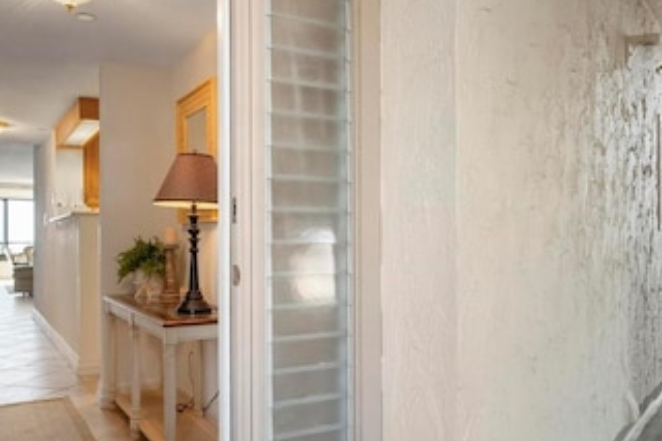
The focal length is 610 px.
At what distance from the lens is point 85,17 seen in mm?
3312

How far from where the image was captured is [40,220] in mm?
7645

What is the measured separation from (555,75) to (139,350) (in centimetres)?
271

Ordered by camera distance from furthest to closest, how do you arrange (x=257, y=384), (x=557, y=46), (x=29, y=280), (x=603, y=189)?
(x=29, y=280) → (x=603, y=189) → (x=557, y=46) → (x=257, y=384)

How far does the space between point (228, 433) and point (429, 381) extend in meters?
0.55

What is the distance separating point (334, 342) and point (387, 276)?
252 mm

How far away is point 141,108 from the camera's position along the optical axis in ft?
13.8

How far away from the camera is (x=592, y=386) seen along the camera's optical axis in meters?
2.52

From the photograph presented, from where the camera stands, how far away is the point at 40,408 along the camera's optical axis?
3.97 m

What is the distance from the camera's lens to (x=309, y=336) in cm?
174

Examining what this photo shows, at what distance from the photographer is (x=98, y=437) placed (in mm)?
3415

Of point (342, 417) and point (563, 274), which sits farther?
point (563, 274)

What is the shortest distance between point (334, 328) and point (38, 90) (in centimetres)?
404

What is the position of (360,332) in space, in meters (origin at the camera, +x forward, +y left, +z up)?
(1.78, -0.09, -0.33)

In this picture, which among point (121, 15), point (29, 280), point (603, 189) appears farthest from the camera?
point (29, 280)

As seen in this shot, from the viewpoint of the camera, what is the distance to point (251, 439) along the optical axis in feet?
5.19

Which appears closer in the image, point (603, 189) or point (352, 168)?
point (352, 168)

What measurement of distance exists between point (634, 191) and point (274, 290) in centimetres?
236

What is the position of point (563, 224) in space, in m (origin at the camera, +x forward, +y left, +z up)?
(2.24, -0.85, -0.02)

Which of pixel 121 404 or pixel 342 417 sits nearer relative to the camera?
pixel 342 417

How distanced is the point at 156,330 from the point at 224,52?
1.70 metres

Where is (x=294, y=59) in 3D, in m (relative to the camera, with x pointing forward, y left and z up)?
(1.72, 0.10, 0.45)

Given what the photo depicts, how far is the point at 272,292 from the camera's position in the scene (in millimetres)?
1671
